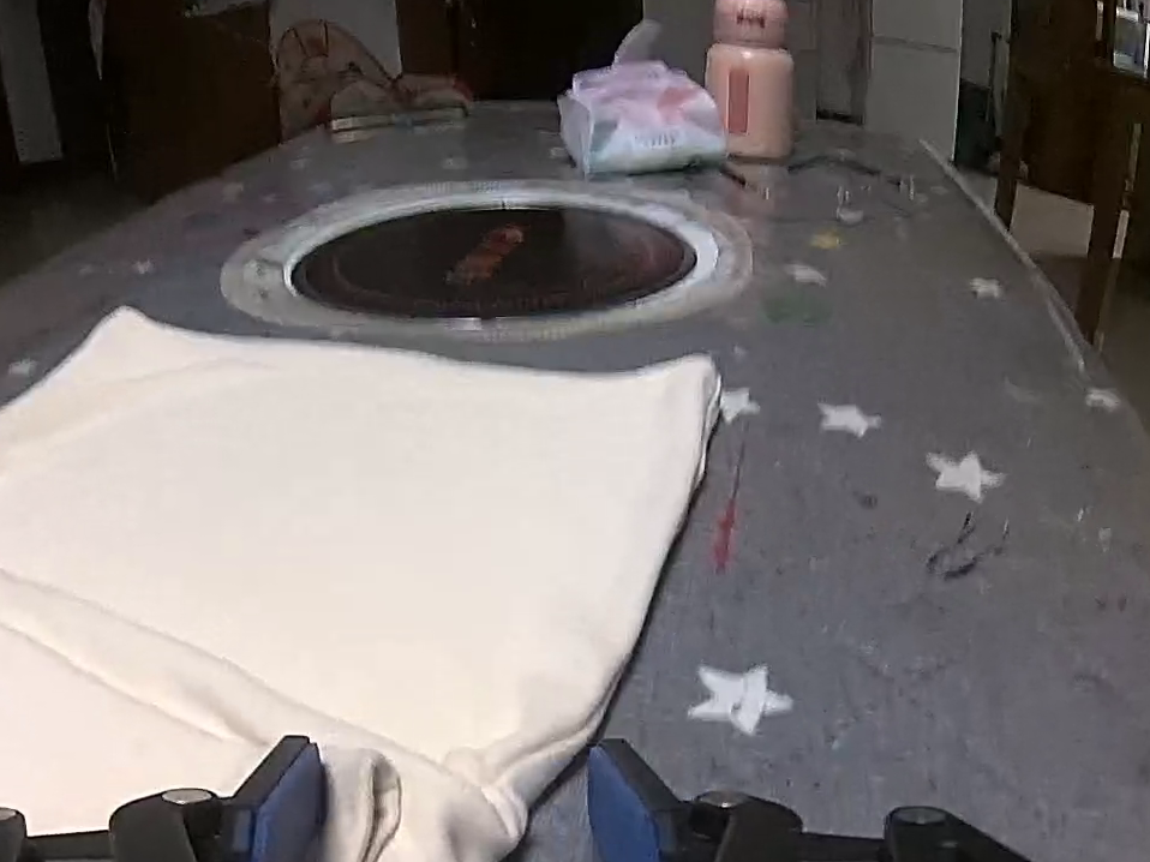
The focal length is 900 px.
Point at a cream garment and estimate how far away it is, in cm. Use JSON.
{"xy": [202, 548], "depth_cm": 26.2}
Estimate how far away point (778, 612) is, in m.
0.230
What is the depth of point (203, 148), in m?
3.537
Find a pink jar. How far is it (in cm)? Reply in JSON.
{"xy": [749, 71], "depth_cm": 64.3}
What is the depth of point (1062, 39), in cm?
293.9
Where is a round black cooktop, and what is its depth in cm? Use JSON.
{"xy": [543, 261], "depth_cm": 48.9}
